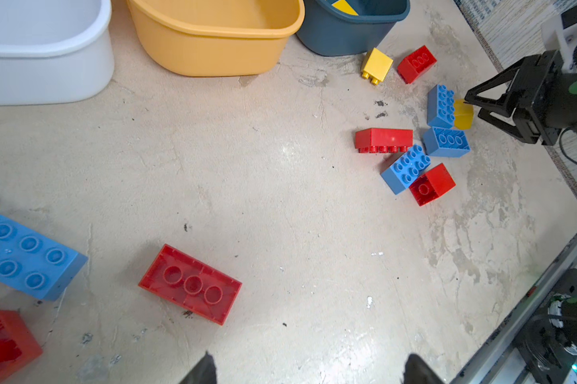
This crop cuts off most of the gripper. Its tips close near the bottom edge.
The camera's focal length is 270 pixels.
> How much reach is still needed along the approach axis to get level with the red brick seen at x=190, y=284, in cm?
9.4 centimetres
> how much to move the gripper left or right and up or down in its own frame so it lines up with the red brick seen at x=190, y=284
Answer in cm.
left 8.6 centimetres and down 4.5 centimetres
